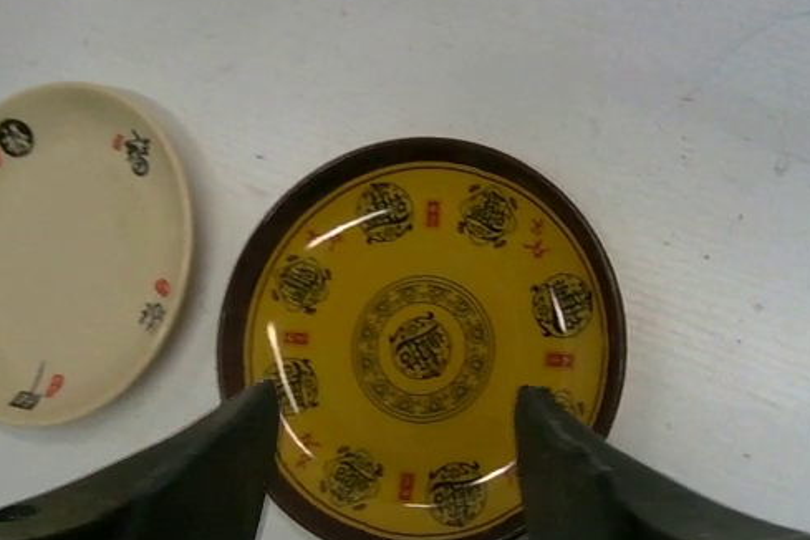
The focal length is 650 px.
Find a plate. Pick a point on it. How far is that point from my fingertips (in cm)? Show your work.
Where the fingertips would meet: at (395, 402), depth: about 14.9 cm
Plate: at (52, 245), depth: about 29.5 cm
Ahead = object depth - fingertip depth = 29.5 - 14.9 = 14.6 cm
Right of the fingertips: about -16.4 cm
Down from the fingertips: about -5.5 cm
Distance = sqrt(ahead^2 + right^2 + down^2) = sqrt(14.6^2 + (-16.4)^2 + (-5.5)^2) = 22.6 cm
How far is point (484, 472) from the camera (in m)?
0.230
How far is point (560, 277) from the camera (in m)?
0.228
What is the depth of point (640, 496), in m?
0.084
